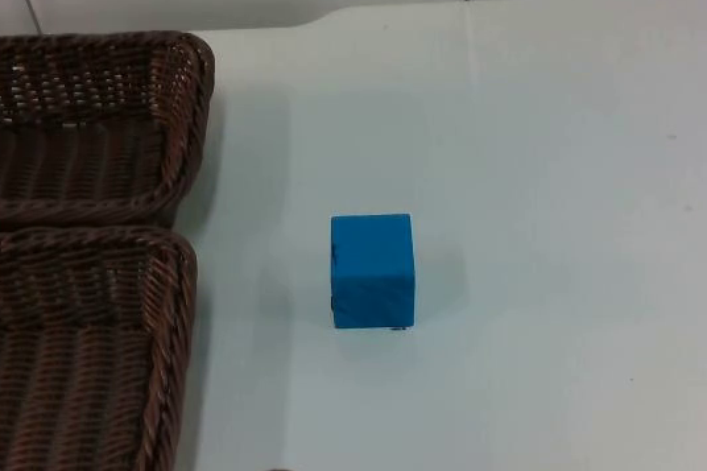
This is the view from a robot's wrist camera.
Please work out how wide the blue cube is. About 4.8 cm
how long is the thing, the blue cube About 6.7 cm
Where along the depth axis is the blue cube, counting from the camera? About 45.3 cm
